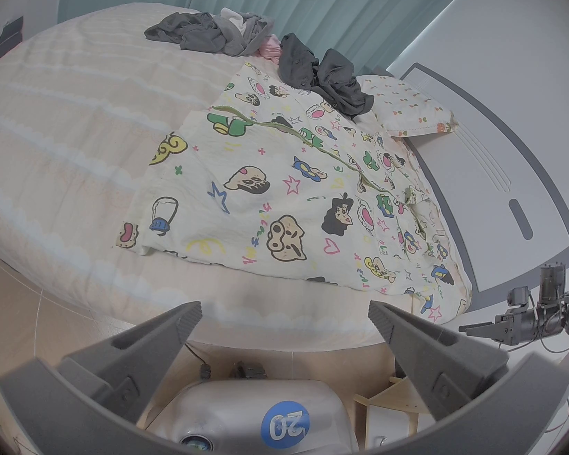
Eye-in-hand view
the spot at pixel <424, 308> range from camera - 22.1 cm.
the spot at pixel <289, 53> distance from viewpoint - 37.2 cm.
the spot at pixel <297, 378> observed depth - 48.7 cm.
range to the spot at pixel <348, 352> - 60.8 cm.
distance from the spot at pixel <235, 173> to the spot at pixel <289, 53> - 48.8 cm.
